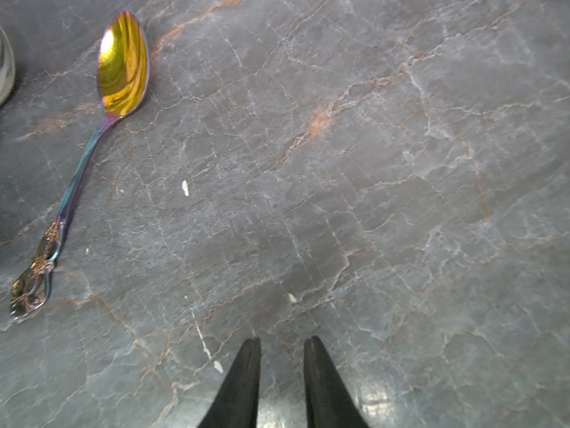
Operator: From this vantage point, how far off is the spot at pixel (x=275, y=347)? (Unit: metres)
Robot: Approximately 0.122 metres.
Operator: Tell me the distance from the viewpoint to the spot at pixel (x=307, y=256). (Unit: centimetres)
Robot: Around 12.9 centimetres.
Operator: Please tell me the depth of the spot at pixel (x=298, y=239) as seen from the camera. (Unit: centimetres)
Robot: Approximately 13.1 centimetres.
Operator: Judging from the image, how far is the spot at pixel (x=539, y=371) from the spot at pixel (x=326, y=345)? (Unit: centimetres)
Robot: 10.2 centimetres or so.
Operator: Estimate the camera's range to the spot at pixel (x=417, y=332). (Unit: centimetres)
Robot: Approximately 12.1 centimetres.
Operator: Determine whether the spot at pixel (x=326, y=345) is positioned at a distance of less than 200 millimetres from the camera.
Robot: yes
